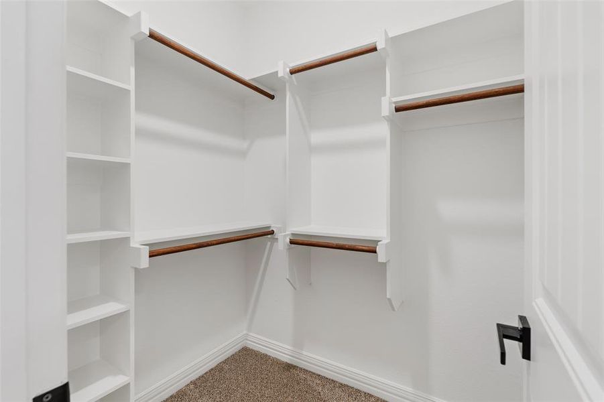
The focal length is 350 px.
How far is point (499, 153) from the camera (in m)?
1.770
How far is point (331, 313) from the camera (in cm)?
226.5
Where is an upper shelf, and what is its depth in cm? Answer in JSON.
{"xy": [194, 67], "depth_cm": 202.1}
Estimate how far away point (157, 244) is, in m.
1.774
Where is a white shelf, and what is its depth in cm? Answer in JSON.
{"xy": [195, 231], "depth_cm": 197.5}
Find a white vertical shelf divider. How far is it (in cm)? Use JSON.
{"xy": [393, 191], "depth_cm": 186.7}
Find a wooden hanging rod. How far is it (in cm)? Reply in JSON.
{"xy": [462, 97], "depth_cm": 160.3}
